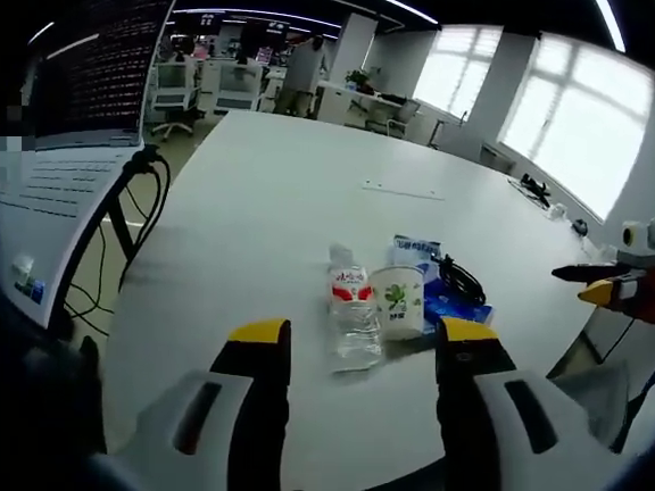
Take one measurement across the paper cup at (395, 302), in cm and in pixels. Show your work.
Physical span ≈ 5.6 cm
Edge pixels: (376, 307), (422, 296)
Span in the image = sqrt((422 - 376)^2 + (307 - 296)^2) = 47 px
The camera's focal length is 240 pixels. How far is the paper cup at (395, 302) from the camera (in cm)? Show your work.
Distance = focal length * physical span / span in the image = 240 * 5.6 / 47 = 28.6 cm
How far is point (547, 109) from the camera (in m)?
2.026
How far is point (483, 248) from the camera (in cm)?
56.3
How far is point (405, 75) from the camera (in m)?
4.700
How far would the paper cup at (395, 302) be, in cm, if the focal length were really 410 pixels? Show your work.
Distance = focal length * physical span / span in the image = 410 * 5.6 / 47 = 48.9 cm
